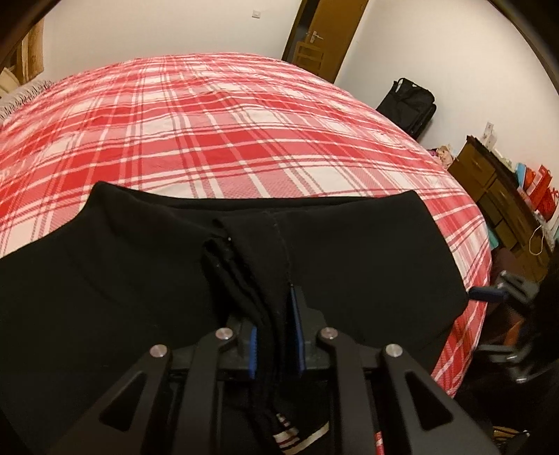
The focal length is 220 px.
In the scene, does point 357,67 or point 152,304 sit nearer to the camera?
point 152,304

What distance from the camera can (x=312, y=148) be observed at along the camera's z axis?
0.822 feet

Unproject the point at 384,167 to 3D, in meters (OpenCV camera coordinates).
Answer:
(0.173, -0.111, 0.287)

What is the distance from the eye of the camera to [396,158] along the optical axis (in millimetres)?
343

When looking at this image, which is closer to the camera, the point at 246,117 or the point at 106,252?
the point at 106,252

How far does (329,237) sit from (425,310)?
0.362 ft

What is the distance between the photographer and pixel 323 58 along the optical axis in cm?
157.2

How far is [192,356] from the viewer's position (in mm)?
69

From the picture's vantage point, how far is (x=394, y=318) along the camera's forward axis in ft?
0.45

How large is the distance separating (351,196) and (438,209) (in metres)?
0.21

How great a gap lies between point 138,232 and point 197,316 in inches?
2.32

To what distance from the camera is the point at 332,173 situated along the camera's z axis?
224mm

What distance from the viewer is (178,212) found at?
134 millimetres

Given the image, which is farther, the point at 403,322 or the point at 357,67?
the point at 357,67

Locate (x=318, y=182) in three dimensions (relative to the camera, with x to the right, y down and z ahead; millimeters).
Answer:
(46, -57, 206)

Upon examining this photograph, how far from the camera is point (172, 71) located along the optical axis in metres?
0.41

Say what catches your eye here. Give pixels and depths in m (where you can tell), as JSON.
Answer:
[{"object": "wooden dresser", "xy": [500, 196]}, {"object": "black pants", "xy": [349, 258], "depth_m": 0.156}, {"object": "black bag", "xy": [408, 105], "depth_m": 1.377}, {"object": "door", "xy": [325, 31]}, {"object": "red plaid bed cover", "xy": [223, 132], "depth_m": 0.233}]

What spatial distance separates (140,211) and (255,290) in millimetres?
84
